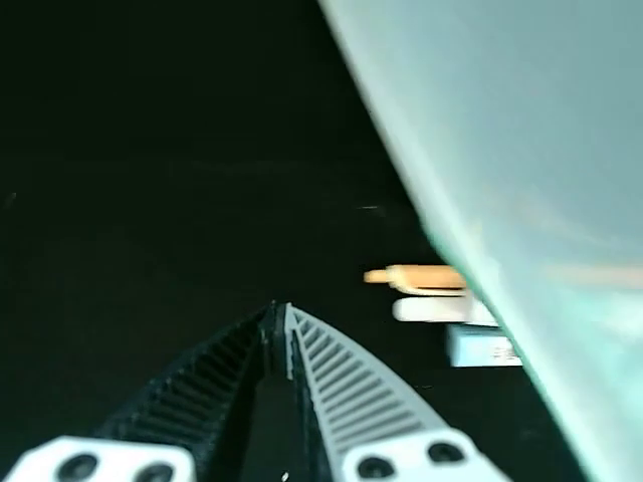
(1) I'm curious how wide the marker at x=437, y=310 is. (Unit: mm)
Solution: 12 mm
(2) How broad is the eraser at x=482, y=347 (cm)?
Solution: 2.1 cm
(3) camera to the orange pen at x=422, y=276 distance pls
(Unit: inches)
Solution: 8.6 in
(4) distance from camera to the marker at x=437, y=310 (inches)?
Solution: 8.8 in
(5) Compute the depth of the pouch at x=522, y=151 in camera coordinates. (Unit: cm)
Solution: 20.6 cm
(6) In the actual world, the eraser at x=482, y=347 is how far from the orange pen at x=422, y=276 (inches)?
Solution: 1.9 in
